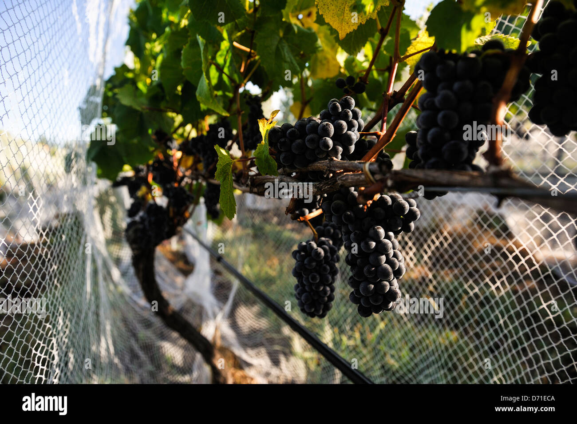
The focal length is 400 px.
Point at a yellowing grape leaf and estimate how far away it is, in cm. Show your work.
Location: (263, 148)
Opposite edges: (265, 175), (273, 112)
Apparent size = sqrt((273 - 265)^2 + (175 - 112)^2) = 64 px
Real size ≈ 7.9 cm
Distance from the camera = focal length * real size / apparent size = 400 * 7.9 / 64 = 49.4 cm
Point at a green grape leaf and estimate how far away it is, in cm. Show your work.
Location: (207, 84)
Opposite edges: (197, 35), (215, 111)
Apparent size = sqrt((215 - 197)^2 + (111 - 35)^2) = 78 px
Real size ≈ 11.7 cm
Distance from the camera = focal length * real size / apparent size = 400 * 11.7 / 78 = 60.0 cm
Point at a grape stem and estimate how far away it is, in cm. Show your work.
Location: (392, 72)
Opposite edges: (373, 158), (403, 1)
Apparent size = sqrt((403 - 373)^2 + (158 - 1)^2) = 160 px
Real size ≈ 18.9 cm
Distance from the camera = focal length * real size / apparent size = 400 * 18.9 / 160 = 47.2 cm
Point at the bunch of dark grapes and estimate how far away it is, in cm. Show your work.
Location: (457, 105)
Opposite edges: (425, 196), (492, 40)
Apparent size = sqrt((492 - 425)^2 + (196 - 40)^2) = 170 px
Real size ≈ 14.5 cm
Distance from the camera = focal length * real size / apparent size = 400 * 14.5 / 170 = 34.1 cm
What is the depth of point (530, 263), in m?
0.806
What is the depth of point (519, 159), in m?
0.831
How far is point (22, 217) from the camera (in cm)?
65.7
